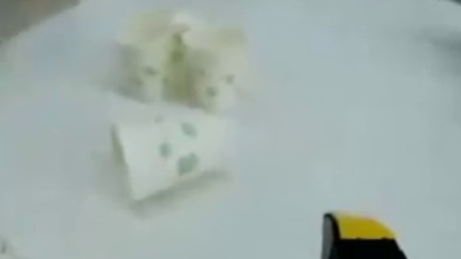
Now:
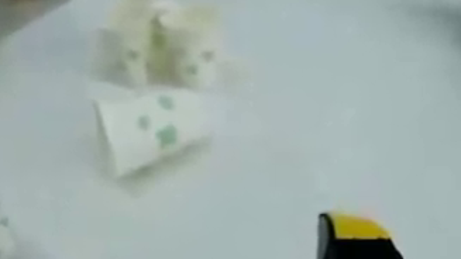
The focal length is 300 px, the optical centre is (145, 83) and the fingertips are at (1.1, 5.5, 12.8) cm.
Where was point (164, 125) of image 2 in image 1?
[185, 153]
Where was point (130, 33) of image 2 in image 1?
[148, 49]
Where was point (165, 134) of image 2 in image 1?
[185, 161]
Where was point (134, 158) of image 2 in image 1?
[151, 183]
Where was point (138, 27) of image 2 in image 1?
[158, 44]
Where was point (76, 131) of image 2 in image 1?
[87, 147]
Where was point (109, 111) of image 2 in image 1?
[129, 137]
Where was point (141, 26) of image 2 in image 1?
[160, 43]
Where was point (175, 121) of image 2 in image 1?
[196, 150]
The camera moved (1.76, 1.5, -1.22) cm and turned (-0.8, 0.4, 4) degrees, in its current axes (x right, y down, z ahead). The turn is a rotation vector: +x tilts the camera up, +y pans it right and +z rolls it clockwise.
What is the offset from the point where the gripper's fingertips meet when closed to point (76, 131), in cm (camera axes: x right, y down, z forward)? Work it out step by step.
Same point in image 1: (87, 147)
Lens distortion: small
Corrected for the turn = (87, 147) rotated by (0.8, -0.4, -4) degrees = (89, 147)
Parallax in y = 147 - 131 = 16 px
Pixels from centre = 147 - 83 = 64 px
Depth = (focal length · move down - pixels from centre · move ahead) / parallax = (300 · 1.5 - 64 · (-1.22)) / 16 = (450 - (-78.08)) / 16 = 528.08 / 16 = 33.0 cm
Right of the camera ≈ -7.8 cm
Down from the camera ≈ 5.5 cm
From the fingertips = (right, down, depth) - fingertips = (-7.8, 5.5, 33.0) - (1.1, 5.5, 12.8) = (-8.9, 0.0, 20.2) cm
If I closed now, would that point be between the fingertips? no
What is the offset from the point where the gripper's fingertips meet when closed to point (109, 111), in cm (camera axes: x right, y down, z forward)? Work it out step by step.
Same point in image 1: (129, 137)
Lens distortion: small
Corrected for the turn = (129, 137) rotated by (0.8, -0.4, -4) degrees = (131, 134)
Parallax in y = 134 - 111 = 23 px
Pixels from centre = 134 - 83 = 51 px
Depth = (focal length · move down - pixels from centre · move ahead) / parallax = (300 · 1.5 - 51 · (-1.22)) / 23 = (450 - (-62.22)) / 23 = 512.22 / 23 = 22.3 cm
Right of the camera = (x - centre x) · depth / focal length = (109 - 145) · 22.3 / 300 = -2.7 cm
Down from the camera = (y - centre y) · depth / focal length = (111 - 83) · 22.3 / 300 = 2.1 cm
From the fingertips = (right, down, depth) - fingertips = (-2.7, 2.1, 22.3) - (1.1, 5.5, 12.8) = (-3.8, -3.4, 9.5) cm
If I closed now, would that point be between the fingertips? no
